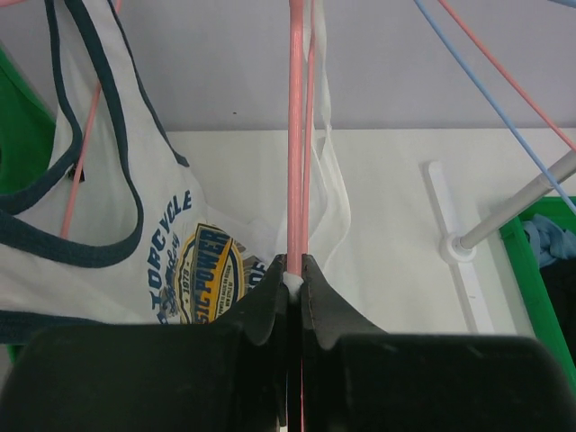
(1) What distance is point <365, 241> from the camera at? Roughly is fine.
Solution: Measured from the camera, point <365, 241> is 25 inches away.
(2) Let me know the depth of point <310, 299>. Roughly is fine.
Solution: In this image, the depth of point <310, 299> is roughly 4 inches.
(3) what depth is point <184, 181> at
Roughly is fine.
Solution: From where the picture was taken, point <184, 181> is about 18 inches away.
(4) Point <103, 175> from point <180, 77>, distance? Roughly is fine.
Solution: The distance separating point <103, 175> and point <180, 77> is roughly 14 inches.
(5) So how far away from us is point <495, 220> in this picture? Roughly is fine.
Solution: Seen from the camera, point <495, 220> lies at a depth of 20 inches.
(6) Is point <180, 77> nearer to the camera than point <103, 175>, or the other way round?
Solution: Between point <180, 77> and point <103, 175>, the nearer to the camera turns out to be point <103, 175>.
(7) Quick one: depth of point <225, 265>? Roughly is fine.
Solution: From the viewpoint of this photo, point <225, 265> is 21 inches away.
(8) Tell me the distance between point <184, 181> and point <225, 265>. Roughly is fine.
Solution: A string stretched from point <184, 181> to point <225, 265> would measure 6 inches.
